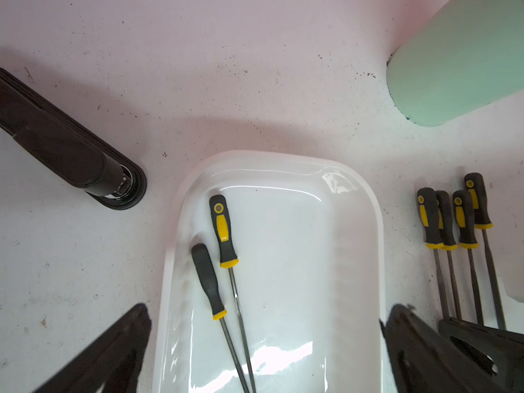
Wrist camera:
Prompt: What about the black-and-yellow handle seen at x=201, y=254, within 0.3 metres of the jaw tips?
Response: yes

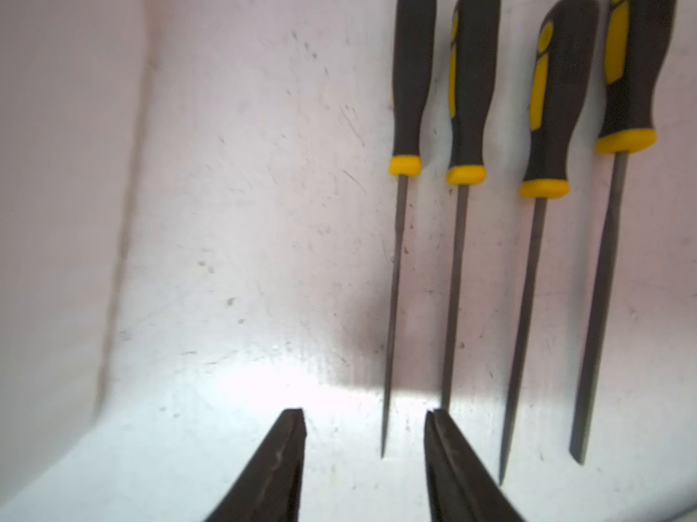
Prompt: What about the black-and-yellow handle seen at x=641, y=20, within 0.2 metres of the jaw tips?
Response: yes

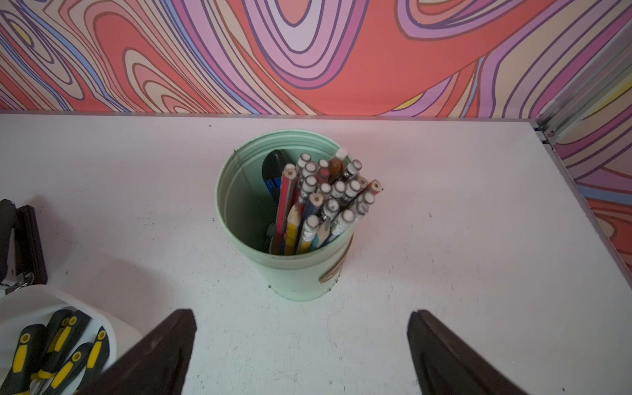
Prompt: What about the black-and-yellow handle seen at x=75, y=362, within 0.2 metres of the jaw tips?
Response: no

